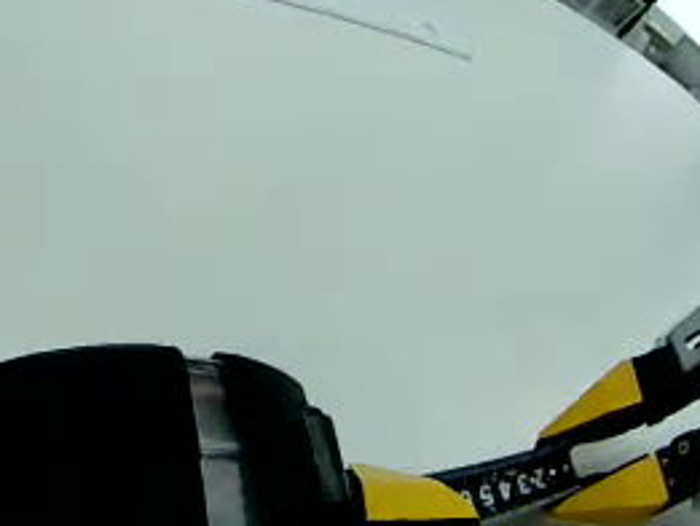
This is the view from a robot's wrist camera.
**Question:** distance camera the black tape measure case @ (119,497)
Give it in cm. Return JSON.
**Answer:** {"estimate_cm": 6.5}

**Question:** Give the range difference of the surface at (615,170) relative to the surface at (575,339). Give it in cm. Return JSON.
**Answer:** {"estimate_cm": 17.6}

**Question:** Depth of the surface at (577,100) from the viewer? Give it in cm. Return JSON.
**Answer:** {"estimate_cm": 52.5}

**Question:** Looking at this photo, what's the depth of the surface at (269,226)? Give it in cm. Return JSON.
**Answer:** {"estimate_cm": 23.0}

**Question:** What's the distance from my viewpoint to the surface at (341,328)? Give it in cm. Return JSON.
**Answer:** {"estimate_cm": 21.3}

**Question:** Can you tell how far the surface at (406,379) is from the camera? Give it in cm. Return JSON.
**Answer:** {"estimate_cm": 21.3}

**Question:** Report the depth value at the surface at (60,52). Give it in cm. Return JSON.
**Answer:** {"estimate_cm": 24.3}

